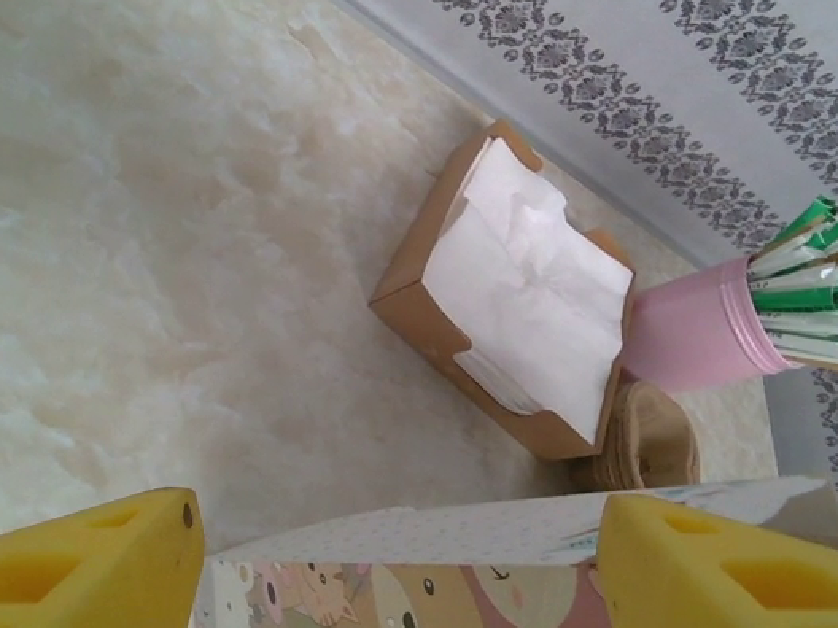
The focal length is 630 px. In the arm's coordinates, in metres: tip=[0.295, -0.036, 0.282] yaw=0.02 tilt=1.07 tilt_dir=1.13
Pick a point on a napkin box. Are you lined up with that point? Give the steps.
Napkin box: at (401, 302)
Where the gripper would land if lowered straight down: (25, 566)
Error right in the image ≈ 0.189 m
Error up in the image ≈ 0.175 m
Image right, in the arm's axes = (cos(yaw), sin(yaw)) = (cos(0.02), sin(0.02)) = (1.000, 0.020)
Image up, in the arm's axes = (-sin(yaw), cos(yaw)) = (-0.020, 1.000)
Move = error right × image right + error up × image up = 0.189 × (1.000, 0.020) + 0.175 × (-0.020, 1.000) = (0.185, 0.179) m
Target = tip + move = (0.295, -0.036) + (0.185, 0.179) = (0.480, 0.143) m
Length of the move = √(0.185² + 0.179²) = 0.257 m
Lined up (within 0.02 m)? 0.257 ≥ 0.02, so no
